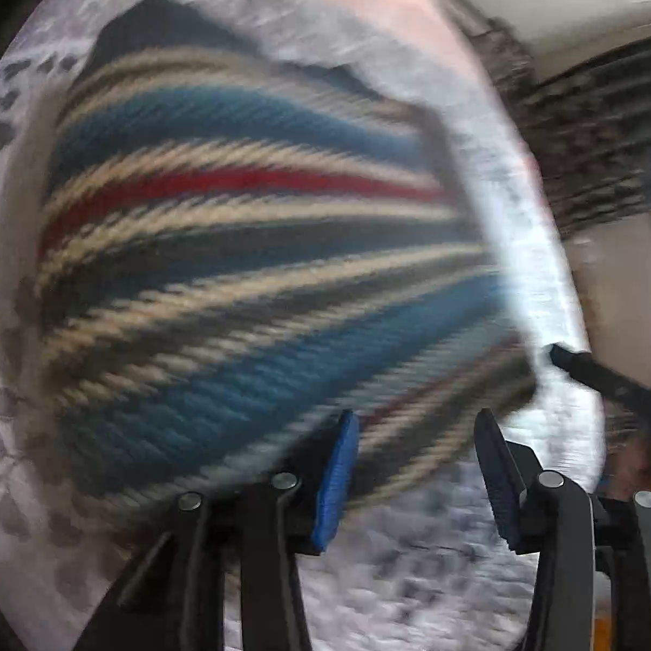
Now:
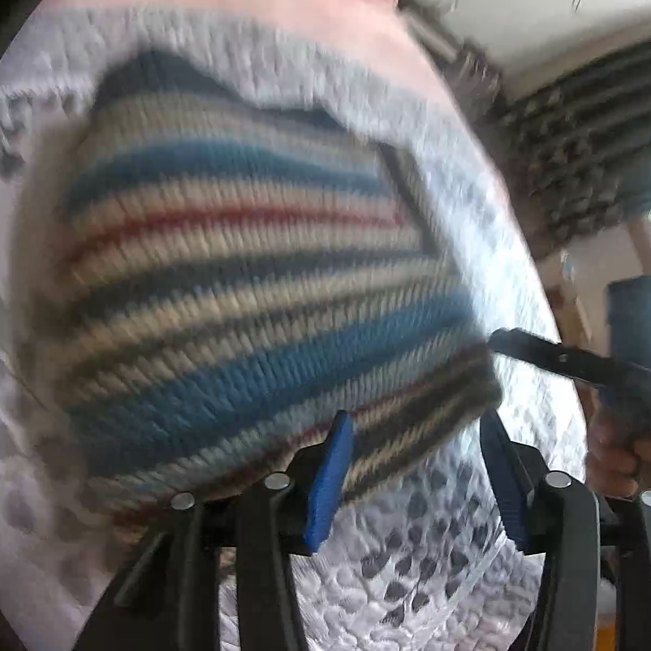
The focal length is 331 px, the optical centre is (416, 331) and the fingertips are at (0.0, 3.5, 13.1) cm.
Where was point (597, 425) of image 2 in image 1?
[633, 451]
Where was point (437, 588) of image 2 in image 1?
[447, 587]
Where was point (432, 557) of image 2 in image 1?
[444, 556]
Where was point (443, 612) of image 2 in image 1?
[452, 610]
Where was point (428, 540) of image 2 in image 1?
[442, 539]
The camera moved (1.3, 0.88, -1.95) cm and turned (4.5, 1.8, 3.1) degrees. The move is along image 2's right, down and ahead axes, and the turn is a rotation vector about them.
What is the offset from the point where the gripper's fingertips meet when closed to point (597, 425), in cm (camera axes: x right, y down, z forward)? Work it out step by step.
In image 1: (633, 451)
Lens distortion: too large to triangulate
Depth ~ 21.7 cm
Right of the camera ~ 13.8 cm
Down from the camera ~ 7.1 cm
From the fingertips = (right, down, depth) - fingertips = (13.8, 7.1, 21.7) - (0.0, 3.5, 13.1) = (13.8, 3.6, 8.6) cm
Between the fingers? no
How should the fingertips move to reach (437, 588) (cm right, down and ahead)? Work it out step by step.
In image 1: (447, 587)
Lens distortion: noticeable, but triangulation still works here
Corrected for the turn = (447, 587) rotated by (-4.5, -1.8, -3.1) degrees = (454, 628)
Disparity in y = 628 - 588 = 40 px
Pixels from centre = 628 - 331 = 297 px
Depth = (focal length * move down - pixels from centre * move ahead) / disparity = (331 * 0.88 - 297 * (-1.95)) / 40 = (291.28 - (-579.15)) / 40 = 870.43 / 40 = 21.8 cm
Right of the camera ~ 1.8 cm
Down from the camera ~ 21.8 cm
From the fingertips = (right, down, depth) - fingertips = (1.8, 21.8, 21.8) - (0.0, 3.5, 13.1) = (1.8, 18.3, 8.7) cm
Between the fingers? no
